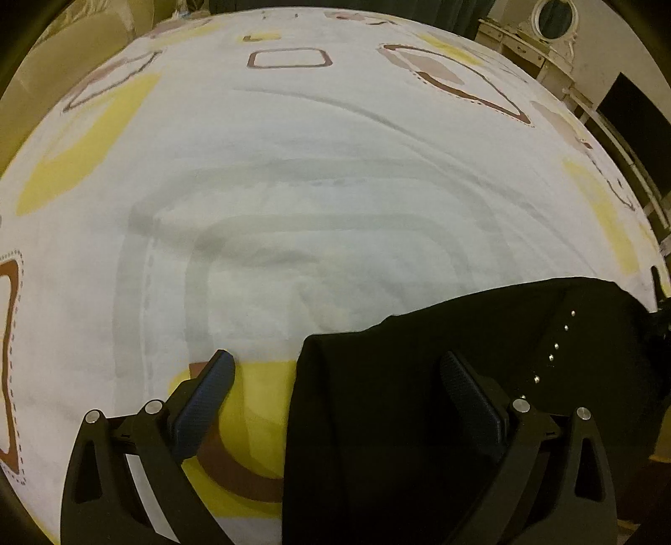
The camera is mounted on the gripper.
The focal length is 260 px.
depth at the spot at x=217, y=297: 110 mm.
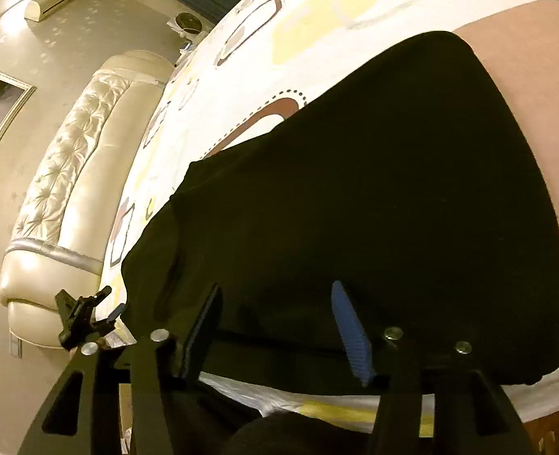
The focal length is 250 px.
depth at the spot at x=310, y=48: 232 mm.
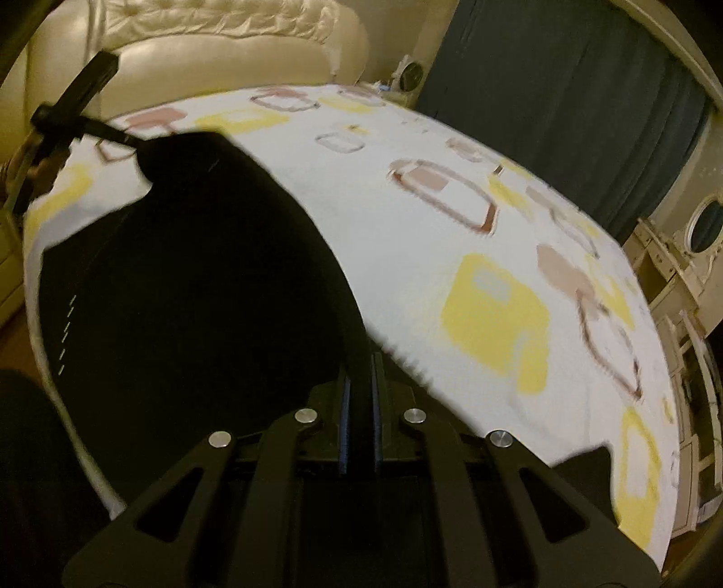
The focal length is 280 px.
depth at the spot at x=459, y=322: 318 mm.
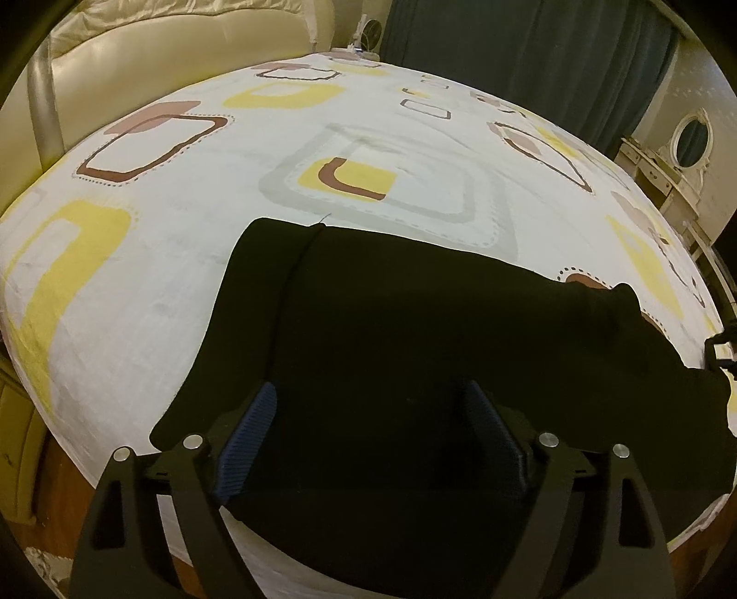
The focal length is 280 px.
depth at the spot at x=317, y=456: 100 mm.
